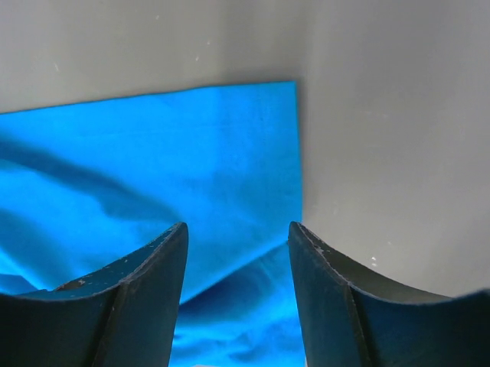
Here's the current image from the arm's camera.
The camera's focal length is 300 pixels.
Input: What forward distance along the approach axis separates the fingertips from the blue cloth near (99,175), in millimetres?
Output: about 46mm
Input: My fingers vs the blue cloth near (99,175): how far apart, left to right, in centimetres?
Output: left 8.8cm
